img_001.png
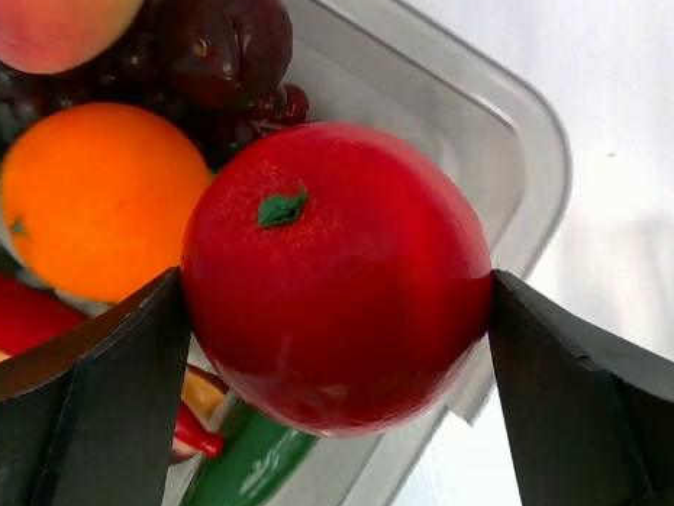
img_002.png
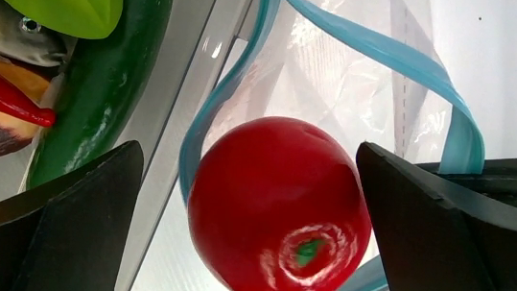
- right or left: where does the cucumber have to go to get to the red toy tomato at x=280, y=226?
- Right
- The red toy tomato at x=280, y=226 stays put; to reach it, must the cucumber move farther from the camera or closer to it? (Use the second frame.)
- Closer
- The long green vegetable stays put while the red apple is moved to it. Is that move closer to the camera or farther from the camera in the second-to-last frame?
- Farther
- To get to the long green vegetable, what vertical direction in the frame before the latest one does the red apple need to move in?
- Down
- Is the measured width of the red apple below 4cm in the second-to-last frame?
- No
